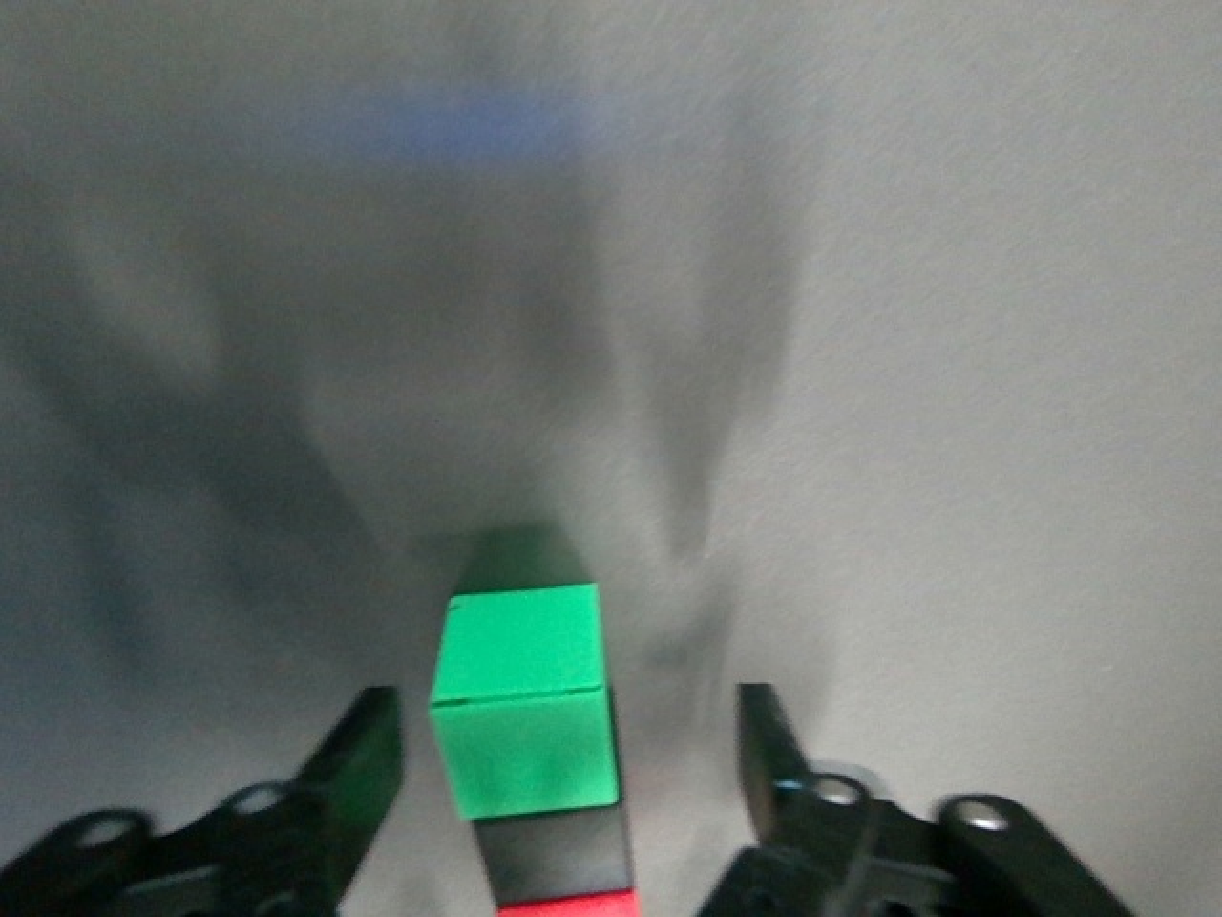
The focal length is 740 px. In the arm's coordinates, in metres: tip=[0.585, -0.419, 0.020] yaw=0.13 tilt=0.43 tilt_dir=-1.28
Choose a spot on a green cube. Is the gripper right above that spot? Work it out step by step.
Green cube: at (520, 711)
Where the gripper would land: (570, 746)
Offset right in the picture ≈ -0.008 m
Offset up in the picture ≈ 0.026 m
Picture right, in the arm's axes = (cos(yaw), sin(yaw)) = (cos(0.13), sin(0.13)) = (0.992, 0.130)
Picture up, in the arm's axes = (-sin(yaw), cos(yaw)) = (-0.130, 0.992)
Move = offset right × picture right + offset up × picture up = -0.008 × (0.992, 0.130) + 0.026 × (-0.130, 0.992) = (-0.011, 0.025) m
Goal = tip + move = (0.585, -0.419) + (-0.011, 0.025) = (0.574, -0.394) m
Length of the move = √((-0.011)² + 0.025²) = 0.027 m
Lined up (within 0.02 m)? 0.027 ≥ 0.02, so no
